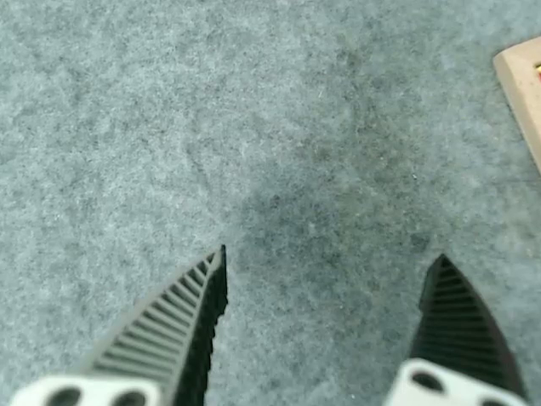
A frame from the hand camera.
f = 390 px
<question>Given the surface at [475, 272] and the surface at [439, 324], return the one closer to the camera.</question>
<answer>The surface at [439, 324].</answer>
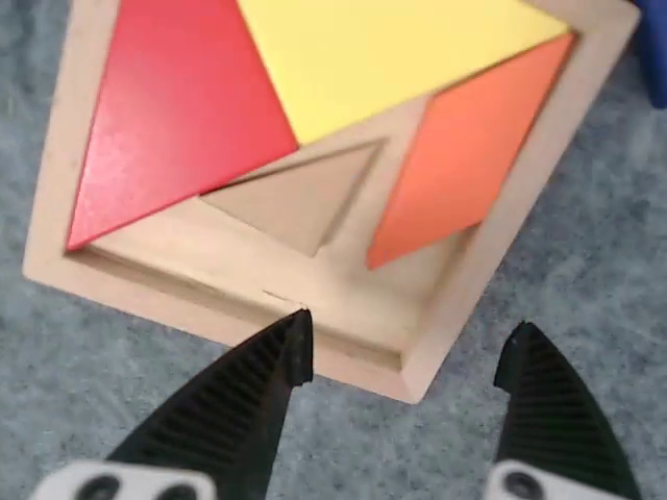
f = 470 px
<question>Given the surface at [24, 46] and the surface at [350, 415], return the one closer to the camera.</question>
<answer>The surface at [24, 46].</answer>
